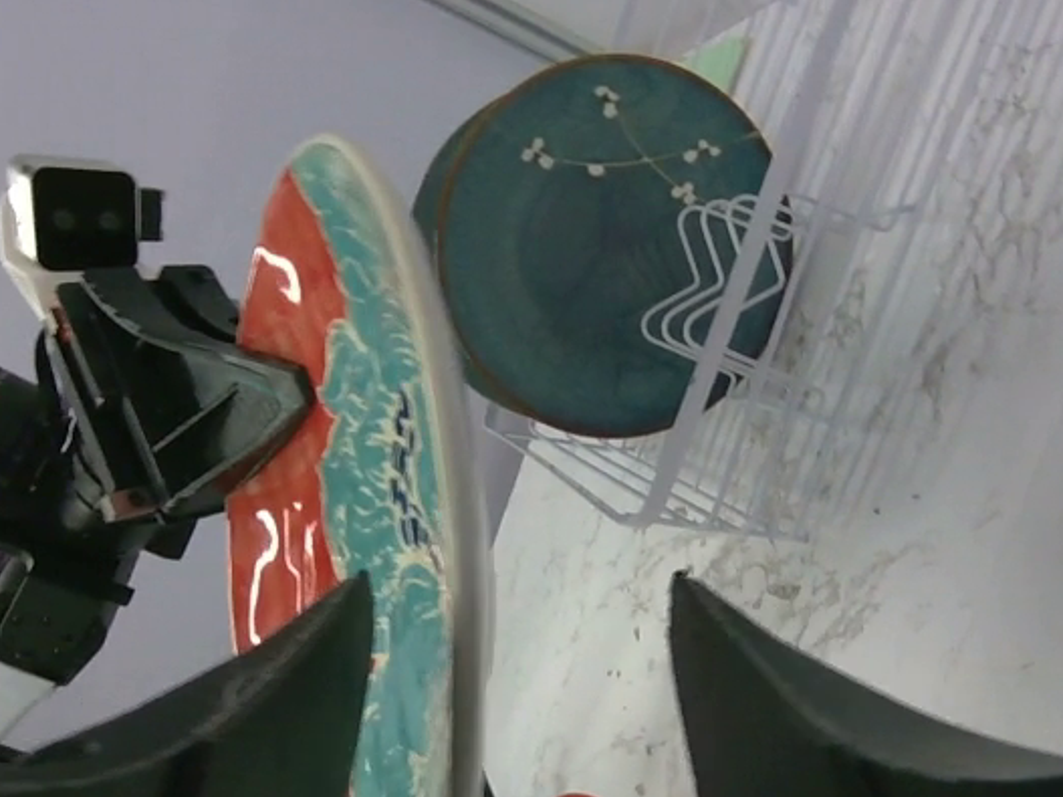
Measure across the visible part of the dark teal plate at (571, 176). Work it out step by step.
True span ≈ 20.6 cm
Edges: (510, 405), (639, 57)
Span in pixels = √((639 - 510)² + (405 - 57)²) = 371 px
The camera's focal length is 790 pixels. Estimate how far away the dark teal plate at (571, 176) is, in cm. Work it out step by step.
Distance from the camera = focal length · true span / span in pixels = 790 · 20.6 / 371 = 43.9 cm
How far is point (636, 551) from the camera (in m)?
0.588
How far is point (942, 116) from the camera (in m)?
0.413
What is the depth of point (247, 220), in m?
0.782
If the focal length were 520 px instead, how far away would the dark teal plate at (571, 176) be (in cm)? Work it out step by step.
Distance from the camera = focal length · true span / span in pixels = 520 · 20.6 / 371 = 28.9 cm
